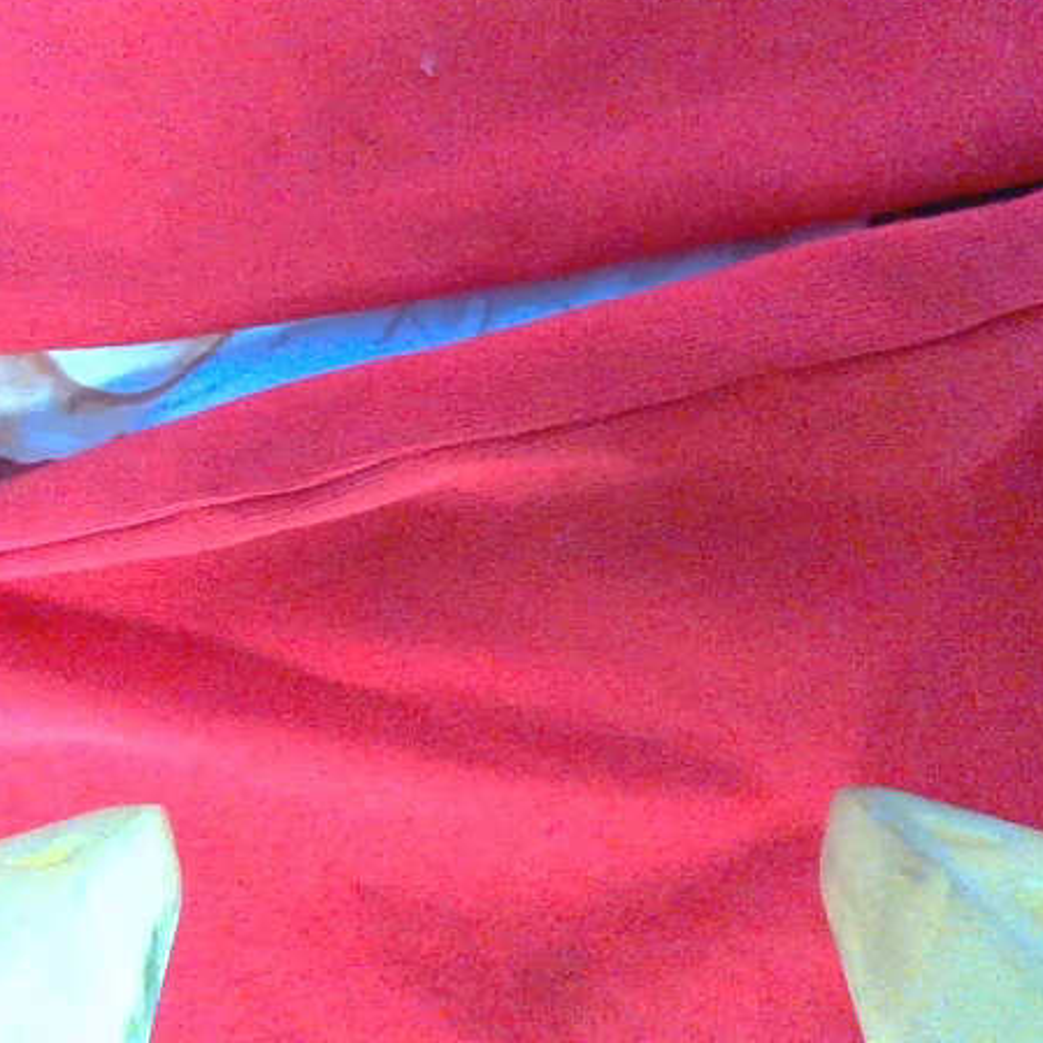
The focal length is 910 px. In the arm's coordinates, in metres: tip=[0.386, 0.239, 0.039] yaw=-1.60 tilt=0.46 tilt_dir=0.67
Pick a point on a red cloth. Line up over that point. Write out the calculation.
Red cloth: at (493, 649)
Spot straight below the gripper: (569, 731)
Gap right in the image ≈ -0.011 m
Gap up in the image ≈ 0.010 m
Image right, in the arm's axes = (cos(yaw), sin(yaw)) = (cos(-1.60), sin(-1.60)) = (-0.029, -1.000)
Image up, in the arm's axes = (-sin(yaw), cos(yaw)) = (1.000, -0.029)
Move = gap right × image right + gap up × image up = -0.011 × (-0.029, -1.000) + 0.010 × (1.000, -0.029) = (0.010, 0.011) m
Goal = tip + move = (0.386, 0.239) + (0.010, 0.011) = (0.396, 0.250) m
Distance to move = √(0.010² + 0.011²) = 0.015 m
Lined up already (within 0.02 m)? 0.015 < 0.02, so yes
